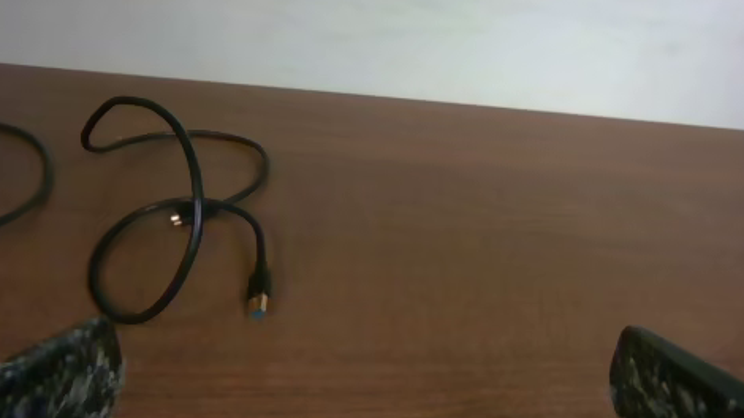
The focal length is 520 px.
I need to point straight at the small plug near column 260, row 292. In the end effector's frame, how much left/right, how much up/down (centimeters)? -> 7.3 cm left / 14.0 cm down
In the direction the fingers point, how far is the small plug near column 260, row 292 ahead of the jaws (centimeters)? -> ~18.4 cm
